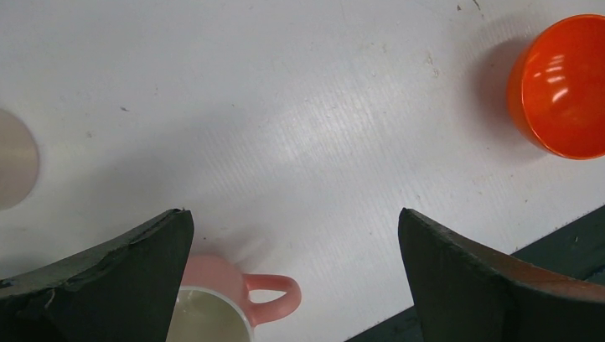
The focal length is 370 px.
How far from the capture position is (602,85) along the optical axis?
31.2cm

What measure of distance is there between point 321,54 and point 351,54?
27 mm

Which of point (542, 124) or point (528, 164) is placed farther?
point (528, 164)

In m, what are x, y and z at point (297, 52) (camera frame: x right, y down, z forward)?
(-0.005, -0.102, 0.312)

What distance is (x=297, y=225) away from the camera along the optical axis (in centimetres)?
32.4

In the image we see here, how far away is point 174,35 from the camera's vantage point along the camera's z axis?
0.980 feet

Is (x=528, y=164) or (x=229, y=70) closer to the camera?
(x=229, y=70)

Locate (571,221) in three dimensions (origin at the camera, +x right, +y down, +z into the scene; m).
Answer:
(0.266, 0.050, 0.360)

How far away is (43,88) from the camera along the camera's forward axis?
28.9cm

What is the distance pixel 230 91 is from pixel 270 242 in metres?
0.135

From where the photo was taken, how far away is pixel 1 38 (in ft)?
0.928

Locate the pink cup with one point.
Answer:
(214, 321)

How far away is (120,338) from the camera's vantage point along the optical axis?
91 millimetres

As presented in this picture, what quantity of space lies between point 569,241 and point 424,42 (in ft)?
0.806

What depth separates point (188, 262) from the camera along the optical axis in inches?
10.66

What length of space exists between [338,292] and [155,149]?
0.206m

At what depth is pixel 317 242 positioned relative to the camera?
328 millimetres

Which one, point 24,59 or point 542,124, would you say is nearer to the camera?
point 24,59
